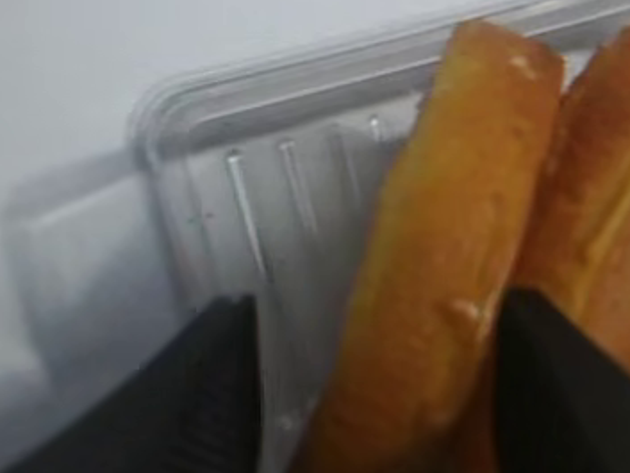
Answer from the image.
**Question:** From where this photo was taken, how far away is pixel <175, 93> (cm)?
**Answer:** 18.4 cm.

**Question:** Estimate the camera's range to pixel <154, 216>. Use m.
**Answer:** It's about 0.187 m away.

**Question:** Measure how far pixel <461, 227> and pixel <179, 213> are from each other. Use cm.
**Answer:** I get 9.7 cm.

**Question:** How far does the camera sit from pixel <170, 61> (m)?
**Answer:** Maybe 0.183 m.

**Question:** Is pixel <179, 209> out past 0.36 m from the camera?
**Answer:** No

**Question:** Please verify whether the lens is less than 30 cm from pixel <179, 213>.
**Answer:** Yes

